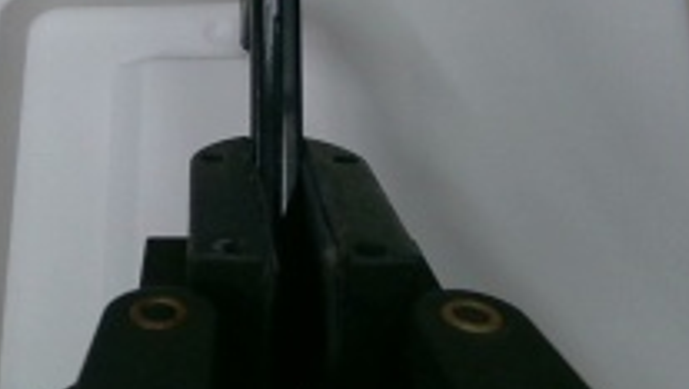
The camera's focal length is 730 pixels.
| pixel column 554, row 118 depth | 12.9 cm |
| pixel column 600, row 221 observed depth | 12.3 cm |
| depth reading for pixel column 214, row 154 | 10.1 cm |
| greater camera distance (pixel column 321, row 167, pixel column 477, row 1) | pixel column 477, row 1 |
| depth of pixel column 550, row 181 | 12.5 cm |
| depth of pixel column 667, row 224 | 12.2 cm |
